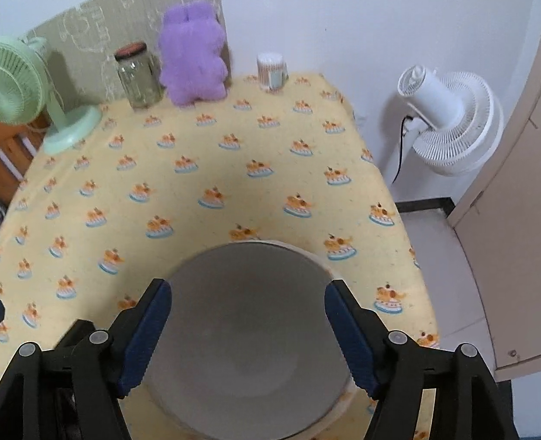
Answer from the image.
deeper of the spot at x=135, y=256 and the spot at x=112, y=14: spot at x=112, y=14
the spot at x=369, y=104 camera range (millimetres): 677
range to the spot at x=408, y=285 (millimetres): 284
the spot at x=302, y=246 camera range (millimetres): 316
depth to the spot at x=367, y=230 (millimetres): 328
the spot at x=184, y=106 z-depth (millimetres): 491
